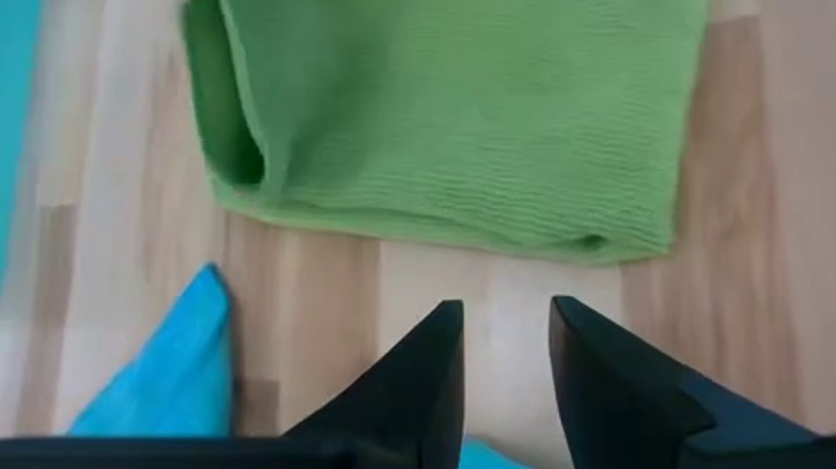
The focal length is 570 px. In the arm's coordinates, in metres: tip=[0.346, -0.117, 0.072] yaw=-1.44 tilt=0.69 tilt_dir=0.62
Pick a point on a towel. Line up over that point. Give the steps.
Towel: pixel (462, 78)
Where the gripper would land: (575, 341)
Error right in the image: about -0.035 m
Error up in the image: about 0.096 m
Image right, in the arm's axes = (cos(yaw), sin(yaw)) = (cos(-1.44), sin(-1.44)) = (0.130, -0.991)
Image up, in the arm's axes = (-sin(yaw), cos(yaw)) = (0.991, 0.130)
Move = error right * image right + error up * image up = -0.035 * (0.130, -0.991) + 0.096 * (0.991, 0.130) = (0.091, 0.047) m
New position = tip + move = (0.346, -0.117) + (0.091, 0.047) = (0.437, -0.070) m
Length of the move = sqrt(0.091^2 + 0.047^2) = 0.102 m
Lined up already (within 0.02 m)? 0.102 >= 0.02, so no
